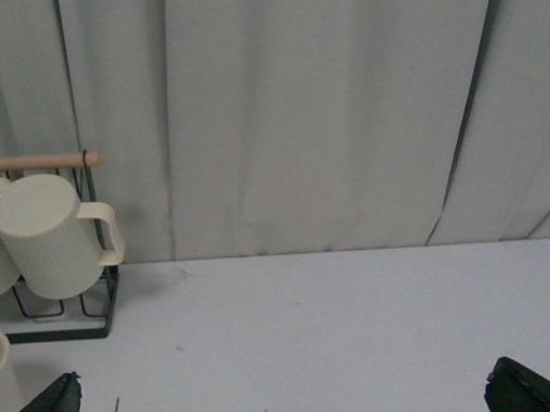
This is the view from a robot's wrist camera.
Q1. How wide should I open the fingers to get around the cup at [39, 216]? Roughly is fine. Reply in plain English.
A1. About 9 cm.

